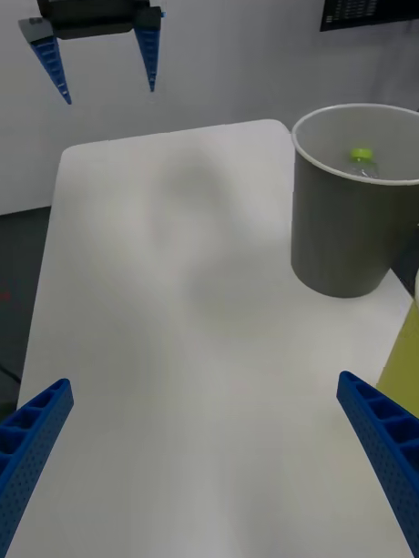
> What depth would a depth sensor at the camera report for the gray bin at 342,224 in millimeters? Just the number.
457
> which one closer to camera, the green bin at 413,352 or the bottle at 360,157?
green bin
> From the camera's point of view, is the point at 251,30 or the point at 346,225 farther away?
point at 251,30
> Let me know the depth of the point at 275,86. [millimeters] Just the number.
1792
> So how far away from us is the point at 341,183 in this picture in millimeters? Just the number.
413
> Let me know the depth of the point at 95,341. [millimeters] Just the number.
532
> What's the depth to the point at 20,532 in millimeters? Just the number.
368
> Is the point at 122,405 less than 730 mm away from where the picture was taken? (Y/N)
Y.
